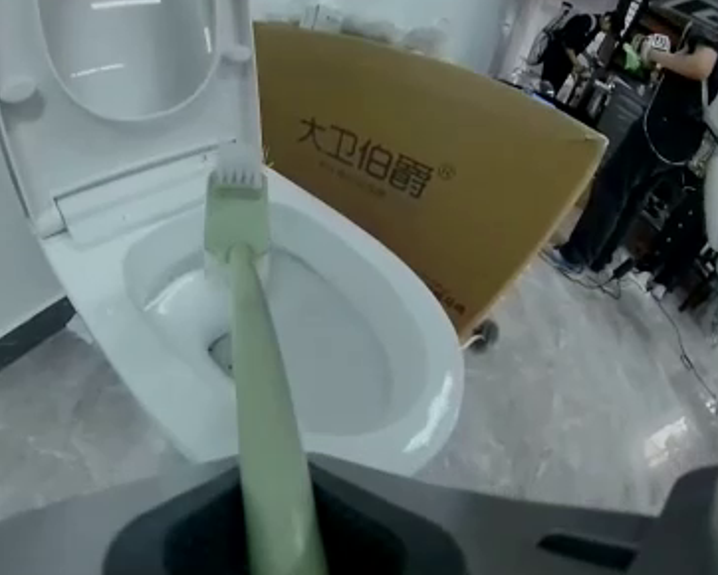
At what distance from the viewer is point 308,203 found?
435 mm

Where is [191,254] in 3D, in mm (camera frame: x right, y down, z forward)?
(-249, -54, 403)

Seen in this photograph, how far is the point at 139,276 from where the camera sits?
1.017ft

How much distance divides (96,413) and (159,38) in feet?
2.377

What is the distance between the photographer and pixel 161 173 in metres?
0.350

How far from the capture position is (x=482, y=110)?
1.630ft

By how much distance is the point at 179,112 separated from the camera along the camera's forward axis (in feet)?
1.084

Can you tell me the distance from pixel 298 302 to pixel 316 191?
0.384 metres

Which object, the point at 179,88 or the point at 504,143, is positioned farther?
the point at 504,143

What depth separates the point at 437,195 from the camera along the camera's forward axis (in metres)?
0.622

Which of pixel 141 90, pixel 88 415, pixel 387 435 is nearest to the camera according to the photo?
pixel 387 435

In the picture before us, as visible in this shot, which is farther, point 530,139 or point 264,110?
point 264,110

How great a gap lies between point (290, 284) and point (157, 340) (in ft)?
0.950

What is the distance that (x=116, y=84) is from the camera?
26.5 centimetres

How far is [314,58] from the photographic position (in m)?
0.568

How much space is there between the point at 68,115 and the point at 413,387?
1.575 feet

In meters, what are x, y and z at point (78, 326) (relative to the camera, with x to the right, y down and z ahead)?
(-0.738, 0.096, 0.565)

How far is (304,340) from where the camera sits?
0.475 meters

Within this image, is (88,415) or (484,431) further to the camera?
(484,431)

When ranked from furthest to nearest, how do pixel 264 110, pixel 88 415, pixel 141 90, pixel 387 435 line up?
pixel 264 110, pixel 88 415, pixel 141 90, pixel 387 435

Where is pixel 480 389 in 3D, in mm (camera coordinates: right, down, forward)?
(353, 279, 834)

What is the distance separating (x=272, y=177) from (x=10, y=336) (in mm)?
758

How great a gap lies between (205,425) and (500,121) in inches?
24.15
